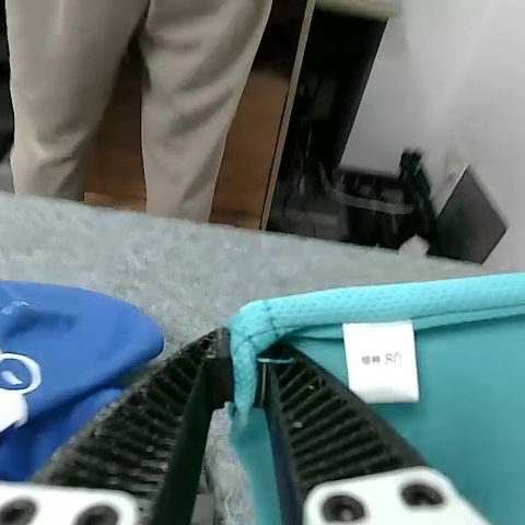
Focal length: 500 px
the small white tag broader than 3.3 cm
No
how far is the small white tag @ (381,359) from the teal shirt @ (468,415) in real life
About 3.7 cm
